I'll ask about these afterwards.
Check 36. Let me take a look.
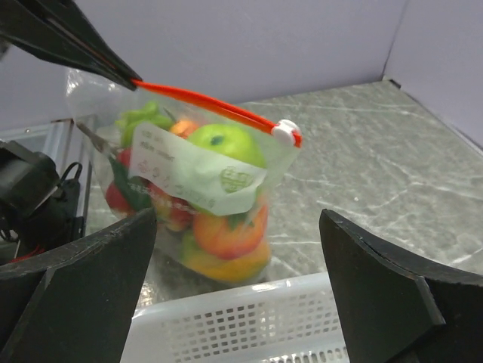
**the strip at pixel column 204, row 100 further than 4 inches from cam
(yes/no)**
Yes.

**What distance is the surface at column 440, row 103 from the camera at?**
25.9 inches.

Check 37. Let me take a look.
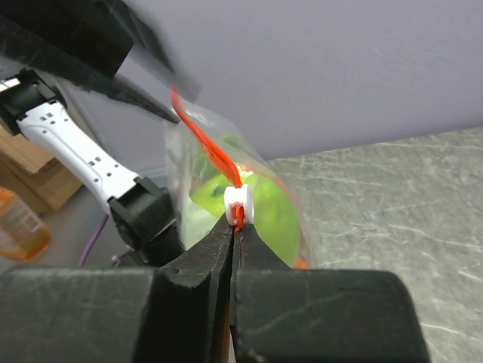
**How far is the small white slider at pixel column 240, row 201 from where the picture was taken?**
4.9 inches.

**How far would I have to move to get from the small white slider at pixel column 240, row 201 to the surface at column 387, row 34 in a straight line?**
21.0 inches.

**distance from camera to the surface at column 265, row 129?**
25.8 inches.

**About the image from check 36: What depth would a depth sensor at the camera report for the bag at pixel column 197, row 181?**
9.2 inches.

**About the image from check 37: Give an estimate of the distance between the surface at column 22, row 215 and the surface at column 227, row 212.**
25.3 inches.

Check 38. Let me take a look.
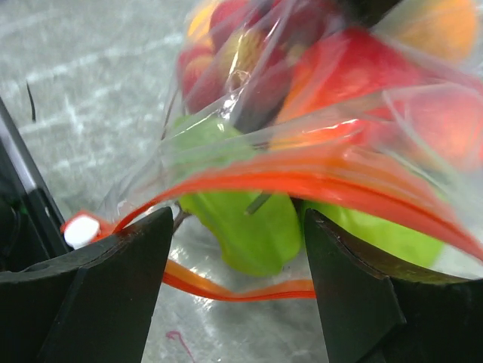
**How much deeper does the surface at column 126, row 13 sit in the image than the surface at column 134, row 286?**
8.3 inches.

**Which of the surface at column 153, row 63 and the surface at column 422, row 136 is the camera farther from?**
The surface at column 153, row 63.

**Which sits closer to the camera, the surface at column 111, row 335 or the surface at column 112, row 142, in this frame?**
The surface at column 111, row 335.

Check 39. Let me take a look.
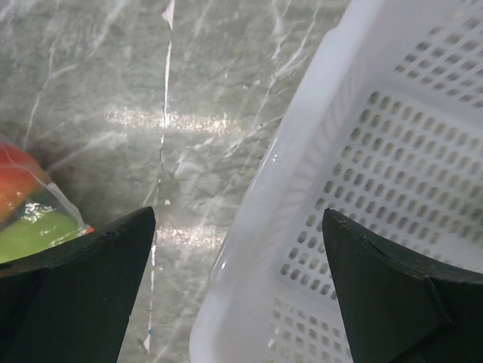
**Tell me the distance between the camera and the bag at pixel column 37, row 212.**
8.9 inches.

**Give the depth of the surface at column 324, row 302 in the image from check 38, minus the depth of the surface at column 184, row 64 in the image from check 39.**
-5.6 inches.

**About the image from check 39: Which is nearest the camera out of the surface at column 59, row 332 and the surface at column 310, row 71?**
The surface at column 59, row 332.

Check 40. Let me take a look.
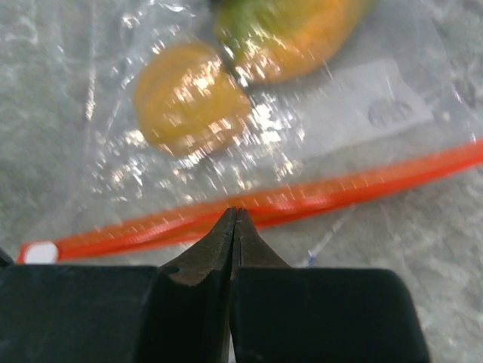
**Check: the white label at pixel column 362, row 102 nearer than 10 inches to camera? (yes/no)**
Yes.

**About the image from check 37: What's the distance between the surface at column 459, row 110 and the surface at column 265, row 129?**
15.3 inches.

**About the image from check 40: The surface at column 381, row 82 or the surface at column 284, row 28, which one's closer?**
The surface at column 284, row 28.

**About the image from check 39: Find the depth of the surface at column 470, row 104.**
8.8 inches.

